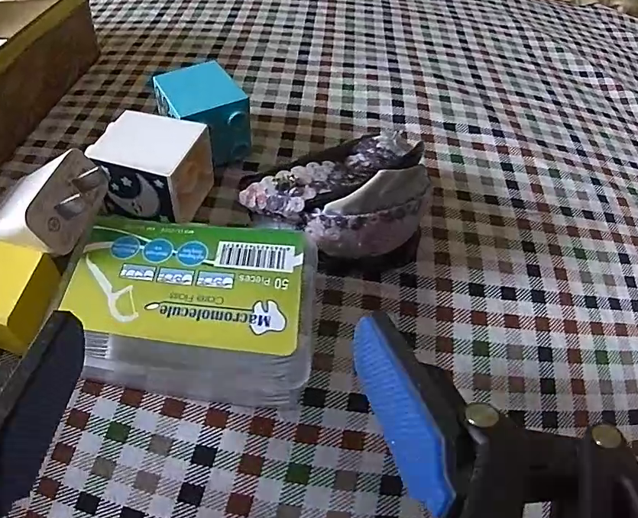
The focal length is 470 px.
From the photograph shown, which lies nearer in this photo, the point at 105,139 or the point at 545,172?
the point at 105,139

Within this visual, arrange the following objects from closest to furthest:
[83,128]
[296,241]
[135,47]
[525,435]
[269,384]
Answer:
1. [525,435]
2. [269,384]
3. [296,241]
4. [83,128]
5. [135,47]

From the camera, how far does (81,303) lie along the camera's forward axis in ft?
0.402

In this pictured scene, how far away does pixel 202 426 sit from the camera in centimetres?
13.0

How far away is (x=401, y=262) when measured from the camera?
173 mm

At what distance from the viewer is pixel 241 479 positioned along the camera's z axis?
0.122 meters

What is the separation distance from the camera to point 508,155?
219mm

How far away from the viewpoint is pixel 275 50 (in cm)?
26.7

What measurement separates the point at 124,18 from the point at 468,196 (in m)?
0.270

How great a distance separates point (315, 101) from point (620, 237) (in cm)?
17.1

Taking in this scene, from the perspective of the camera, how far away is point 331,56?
0.265m

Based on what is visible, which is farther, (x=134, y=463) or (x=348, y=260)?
(x=348, y=260)

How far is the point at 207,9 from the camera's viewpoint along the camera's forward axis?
0.301 meters

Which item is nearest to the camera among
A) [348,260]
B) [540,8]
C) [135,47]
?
[348,260]

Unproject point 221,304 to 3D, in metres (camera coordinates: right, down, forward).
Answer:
(-0.027, 0.013, 0.127)

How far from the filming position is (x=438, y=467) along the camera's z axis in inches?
2.92

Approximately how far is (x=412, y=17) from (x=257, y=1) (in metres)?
0.118

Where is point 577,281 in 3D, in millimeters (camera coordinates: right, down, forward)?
(109, 13, 175)

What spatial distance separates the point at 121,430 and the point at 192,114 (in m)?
0.120

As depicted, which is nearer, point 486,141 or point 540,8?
point 486,141

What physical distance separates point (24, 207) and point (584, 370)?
198 mm

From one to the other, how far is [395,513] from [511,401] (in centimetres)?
5.3

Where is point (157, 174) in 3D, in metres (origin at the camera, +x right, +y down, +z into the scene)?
(-0.054, -0.028, 0.150)
